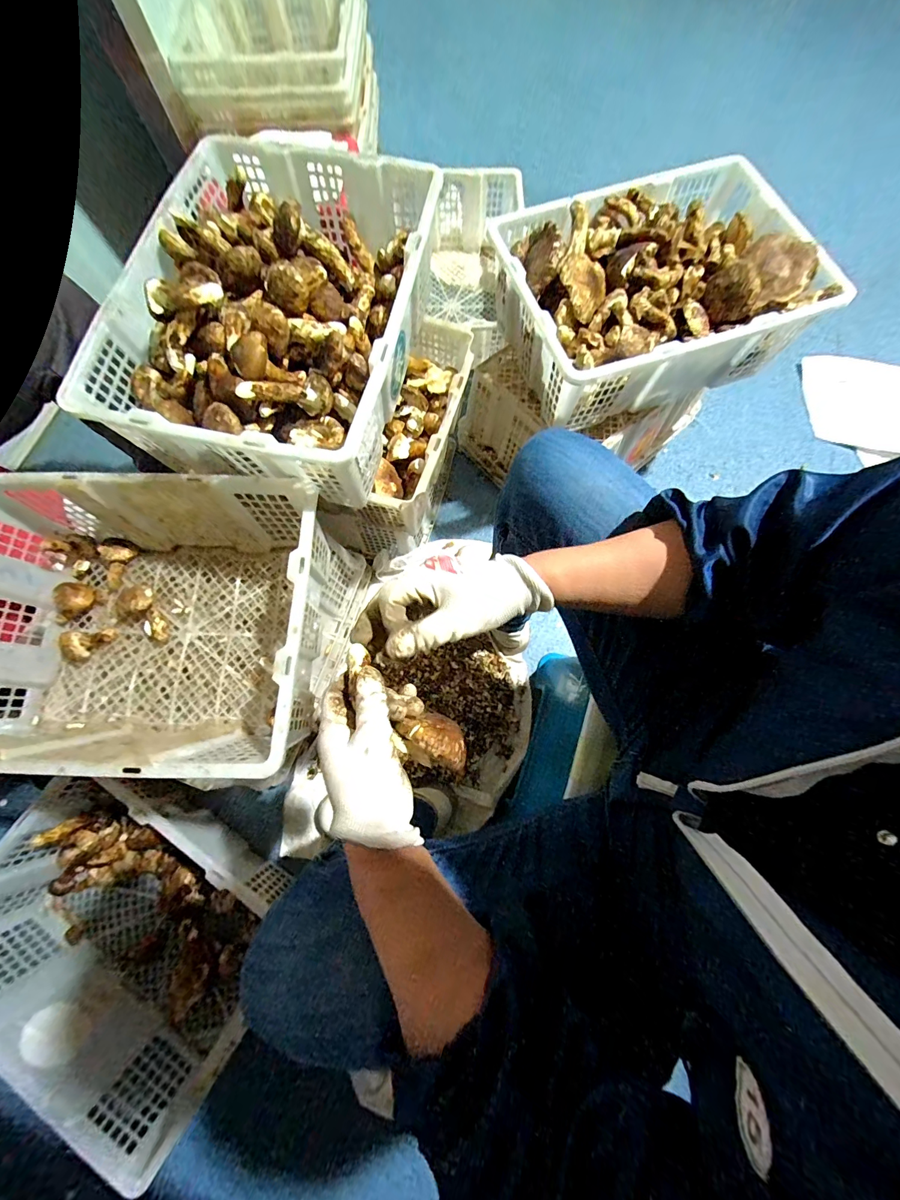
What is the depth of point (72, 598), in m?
0.596
